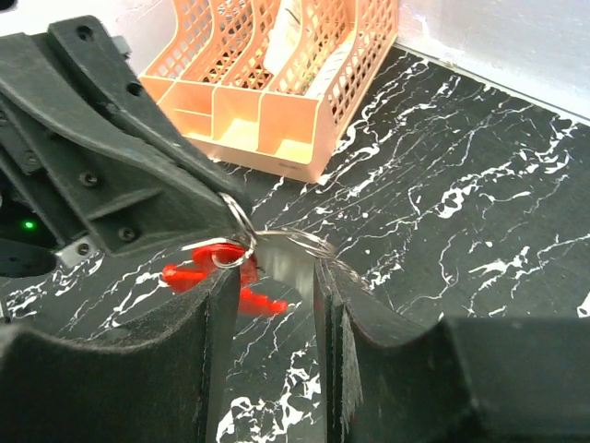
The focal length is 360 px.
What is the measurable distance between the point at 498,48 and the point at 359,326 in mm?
536

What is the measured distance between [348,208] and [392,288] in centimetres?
11.4

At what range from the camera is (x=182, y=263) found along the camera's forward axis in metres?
0.468

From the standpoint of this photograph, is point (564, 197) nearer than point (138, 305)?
Yes

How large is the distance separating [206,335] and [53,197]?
0.425 feet

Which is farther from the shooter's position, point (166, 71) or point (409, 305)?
point (166, 71)

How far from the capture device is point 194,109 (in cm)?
54.8

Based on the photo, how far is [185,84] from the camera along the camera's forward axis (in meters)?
0.521

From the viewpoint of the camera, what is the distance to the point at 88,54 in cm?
15.5

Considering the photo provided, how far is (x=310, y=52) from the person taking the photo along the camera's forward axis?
1.764 feet

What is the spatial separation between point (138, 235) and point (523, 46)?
0.507m

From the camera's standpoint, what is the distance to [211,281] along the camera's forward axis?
11.5 cm

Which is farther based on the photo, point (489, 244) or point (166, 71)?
point (166, 71)

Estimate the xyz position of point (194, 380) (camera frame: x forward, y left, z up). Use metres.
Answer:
(0.077, 0.022, -0.033)

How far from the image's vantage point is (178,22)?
0.590 m

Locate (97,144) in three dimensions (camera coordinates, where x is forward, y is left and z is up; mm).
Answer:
(137, 76, 31)

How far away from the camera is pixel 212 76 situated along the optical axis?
592 millimetres

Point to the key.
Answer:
(293, 257)
